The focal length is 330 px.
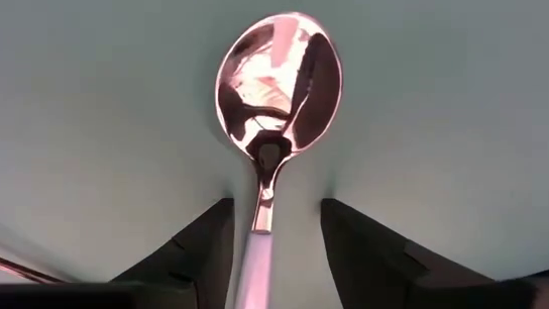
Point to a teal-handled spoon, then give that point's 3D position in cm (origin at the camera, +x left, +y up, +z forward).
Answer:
[278,91], at (-0.1, 1.6, 8.7)

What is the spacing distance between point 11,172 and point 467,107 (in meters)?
0.143

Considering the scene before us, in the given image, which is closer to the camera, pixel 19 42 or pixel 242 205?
pixel 19 42

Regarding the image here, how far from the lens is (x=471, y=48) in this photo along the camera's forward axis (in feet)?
0.263

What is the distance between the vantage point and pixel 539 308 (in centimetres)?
3.8

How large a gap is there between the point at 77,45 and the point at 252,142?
0.169 ft

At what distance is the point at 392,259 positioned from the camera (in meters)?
0.067

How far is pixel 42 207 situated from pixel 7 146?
2.8cm

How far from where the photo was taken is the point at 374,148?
97mm

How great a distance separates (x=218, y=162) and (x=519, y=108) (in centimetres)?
8.3

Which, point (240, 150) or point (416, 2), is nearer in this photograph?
point (416, 2)

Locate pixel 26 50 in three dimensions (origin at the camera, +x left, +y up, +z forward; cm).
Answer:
(6.4, 2.7, 8.1)

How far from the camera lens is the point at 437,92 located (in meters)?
0.087

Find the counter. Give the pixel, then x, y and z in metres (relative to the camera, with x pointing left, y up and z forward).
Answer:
(55,100), at (0.062, 0.015, 0.090)

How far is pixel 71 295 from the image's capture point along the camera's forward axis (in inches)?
1.35

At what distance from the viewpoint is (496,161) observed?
9.9 centimetres

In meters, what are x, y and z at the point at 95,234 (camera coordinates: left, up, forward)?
(0.071, -0.032, 0.125)

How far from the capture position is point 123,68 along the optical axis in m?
0.084
